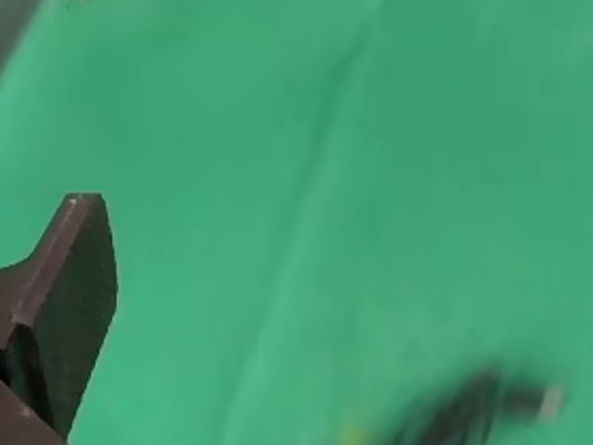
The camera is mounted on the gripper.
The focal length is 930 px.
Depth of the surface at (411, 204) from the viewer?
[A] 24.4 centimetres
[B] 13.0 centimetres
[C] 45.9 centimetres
C
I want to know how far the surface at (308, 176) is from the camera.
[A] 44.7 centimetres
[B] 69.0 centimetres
A
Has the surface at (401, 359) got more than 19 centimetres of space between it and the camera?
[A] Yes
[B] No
A
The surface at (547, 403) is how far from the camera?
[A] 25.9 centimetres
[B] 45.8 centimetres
B
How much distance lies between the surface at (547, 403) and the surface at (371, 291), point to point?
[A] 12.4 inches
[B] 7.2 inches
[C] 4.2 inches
C
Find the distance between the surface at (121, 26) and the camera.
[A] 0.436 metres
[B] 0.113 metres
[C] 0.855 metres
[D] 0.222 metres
A
